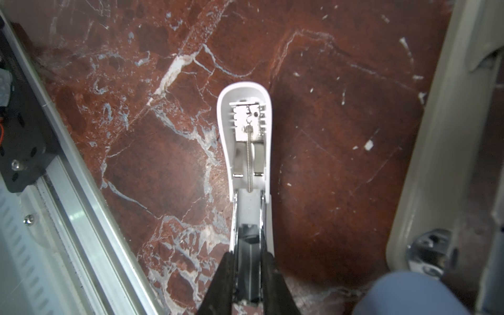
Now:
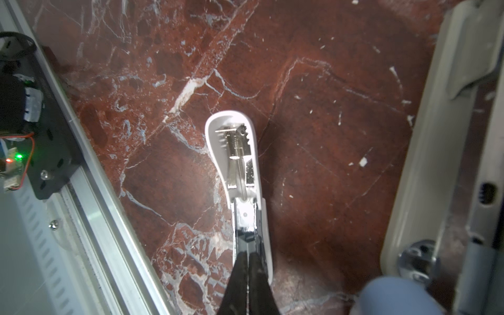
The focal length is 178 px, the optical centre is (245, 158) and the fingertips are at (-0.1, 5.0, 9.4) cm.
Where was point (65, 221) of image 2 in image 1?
[42, 215]
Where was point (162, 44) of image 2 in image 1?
[145, 17]
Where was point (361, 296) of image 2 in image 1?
[369, 293]
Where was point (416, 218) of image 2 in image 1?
[428, 205]
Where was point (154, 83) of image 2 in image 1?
[137, 62]
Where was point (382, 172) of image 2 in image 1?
[389, 156]
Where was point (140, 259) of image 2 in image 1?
[125, 255]
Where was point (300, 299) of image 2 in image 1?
[298, 295]
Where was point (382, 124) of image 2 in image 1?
[390, 102]
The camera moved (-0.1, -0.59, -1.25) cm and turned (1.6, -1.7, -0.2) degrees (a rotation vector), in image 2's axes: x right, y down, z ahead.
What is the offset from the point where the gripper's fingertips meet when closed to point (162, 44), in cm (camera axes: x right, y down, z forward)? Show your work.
In image 1: (145, 17)
Lens distortion: small
Without the rotation = (145, 17) rotated by (-1.6, 1.7, 0.2) degrees = (154, 27)
Parallax in y = 27 - 44 = -17 px
Pixels from centre = 27 - 158 = -131 px
Depth = (focal length · move down - pixels from centre · move ahead) / parallax = (178 · (-0.59) - (-131) · (-1.25)) / (-17) = (-105.02 - 163.75) / (-17) = -268.77 / (-17) = 15.8 cm
Right of the camera ≈ -7.3 cm
Down from the camera ≈ -9.6 cm
Offset = (right, down, depth) - fingertips = (-7.3, -9.6, 15.8) - (-0.1, 5.0, 9.4) = (-7.2, -14.6, 6.4) cm
Is that point where the fingertips would close? no
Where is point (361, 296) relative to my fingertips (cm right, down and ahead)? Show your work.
In image 1: (369, 293)
Lens distortion: small
Without the rotation = (369, 293) rotated by (-1.6, 1.7, 0.2) degrees = (379, 305)
Parallax in x = 379 - 361 = 18 px
Pixels from centre = 379 - 245 = 134 px
Depth = (focal length · move right - pixels from centre · move ahead) / parallax = (178 · (-0.1) - 134 · (-1.25)) / 18 = (-17.8 - (-167.5)) / 18 = 149.7 / 18 = 8.3 cm
Right of the camera ≈ 5.5 cm
Down from the camera ≈ 6.1 cm
Offset = (right, down, depth) - fingertips = (5.5, 6.1, 8.3) - (-0.1, 5.0, 9.4) = (5.6, 1.1, -1.1) cm
Is that point where the fingertips would close? no
